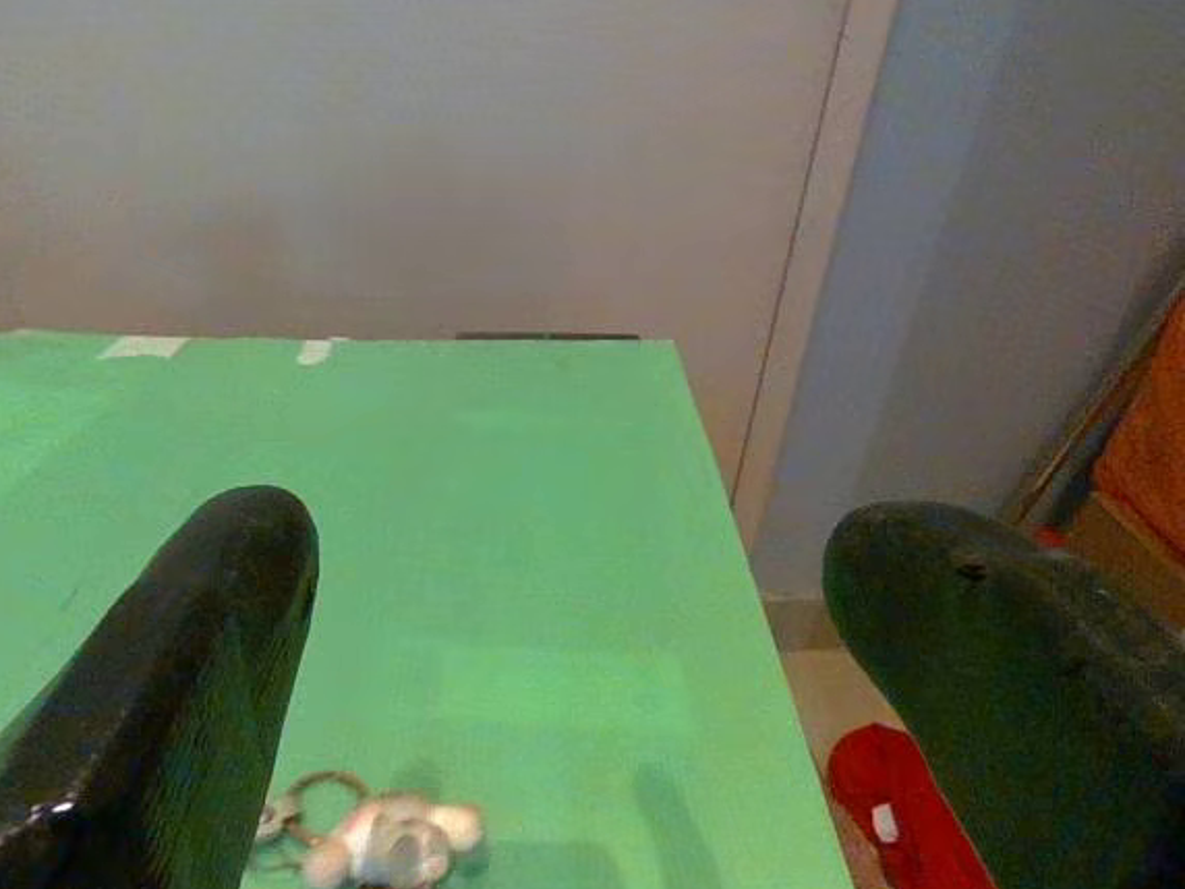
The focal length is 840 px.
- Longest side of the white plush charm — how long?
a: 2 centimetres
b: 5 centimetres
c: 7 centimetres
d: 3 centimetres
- b
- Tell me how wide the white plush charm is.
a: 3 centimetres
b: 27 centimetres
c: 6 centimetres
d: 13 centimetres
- a
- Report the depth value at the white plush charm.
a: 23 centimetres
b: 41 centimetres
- a
